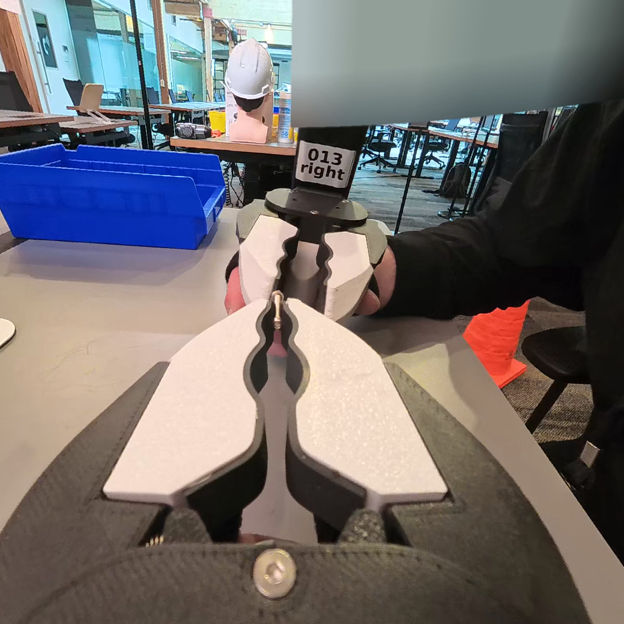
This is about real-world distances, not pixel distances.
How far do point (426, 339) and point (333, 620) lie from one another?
1.124ft

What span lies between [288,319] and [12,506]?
19.2 centimetres

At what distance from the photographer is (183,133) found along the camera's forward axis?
1.583m

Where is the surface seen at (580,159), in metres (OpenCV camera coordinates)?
(0.217, -0.123, 0.318)

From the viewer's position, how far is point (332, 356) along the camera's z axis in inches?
3.80

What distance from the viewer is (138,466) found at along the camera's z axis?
0.062 m

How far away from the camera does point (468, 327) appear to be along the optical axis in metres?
1.593

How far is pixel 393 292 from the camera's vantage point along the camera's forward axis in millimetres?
365

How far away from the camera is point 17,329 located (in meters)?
0.295

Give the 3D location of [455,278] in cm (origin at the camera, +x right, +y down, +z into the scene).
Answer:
(14.4, -3.1, 37.5)

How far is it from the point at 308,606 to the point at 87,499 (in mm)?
42

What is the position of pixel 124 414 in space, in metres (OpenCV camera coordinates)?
(-0.042, 0.023, 0.073)

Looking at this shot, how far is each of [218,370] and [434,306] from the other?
0.337 m

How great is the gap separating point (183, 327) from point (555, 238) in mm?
352

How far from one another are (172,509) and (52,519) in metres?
0.020

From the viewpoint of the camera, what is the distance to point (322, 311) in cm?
16.1

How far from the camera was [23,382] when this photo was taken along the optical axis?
9.52 inches

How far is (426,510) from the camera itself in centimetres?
6.1
